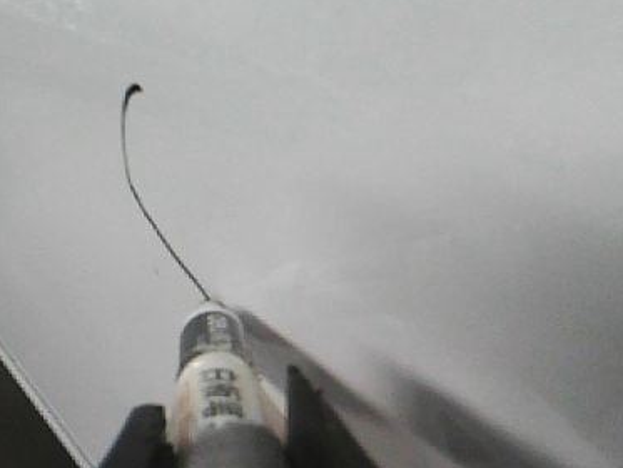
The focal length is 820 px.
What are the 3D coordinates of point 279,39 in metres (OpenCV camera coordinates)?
(-0.005, -0.033, 0.138)

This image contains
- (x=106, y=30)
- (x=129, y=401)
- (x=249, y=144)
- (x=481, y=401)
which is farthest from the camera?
(x=129, y=401)

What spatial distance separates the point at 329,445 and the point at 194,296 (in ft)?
0.42

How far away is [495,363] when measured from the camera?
0.427 feet

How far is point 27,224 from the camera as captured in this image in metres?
0.33

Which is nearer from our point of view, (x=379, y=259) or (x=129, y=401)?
(x=379, y=259)

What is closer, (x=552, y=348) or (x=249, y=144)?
(x=552, y=348)

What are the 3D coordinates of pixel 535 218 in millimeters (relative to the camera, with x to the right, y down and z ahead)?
(29, -2, 110)

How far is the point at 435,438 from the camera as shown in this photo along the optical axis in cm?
15.4

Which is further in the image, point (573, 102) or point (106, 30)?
point (106, 30)

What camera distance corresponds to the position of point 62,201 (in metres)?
0.28

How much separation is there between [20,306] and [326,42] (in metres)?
0.33

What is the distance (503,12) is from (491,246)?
0.03 metres

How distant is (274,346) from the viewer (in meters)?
0.19

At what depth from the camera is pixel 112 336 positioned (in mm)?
298

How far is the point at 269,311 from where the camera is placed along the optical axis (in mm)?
187

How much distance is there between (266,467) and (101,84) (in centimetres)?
14.1

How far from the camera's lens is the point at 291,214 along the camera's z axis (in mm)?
159

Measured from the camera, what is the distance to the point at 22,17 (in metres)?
0.23

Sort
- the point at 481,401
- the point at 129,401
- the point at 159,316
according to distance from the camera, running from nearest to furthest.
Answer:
the point at 481,401
the point at 159,316
the point at 129,401

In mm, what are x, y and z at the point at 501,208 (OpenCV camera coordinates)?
(25, -3, 115)

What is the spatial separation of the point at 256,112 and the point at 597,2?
75 mm

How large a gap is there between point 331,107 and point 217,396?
0.05m
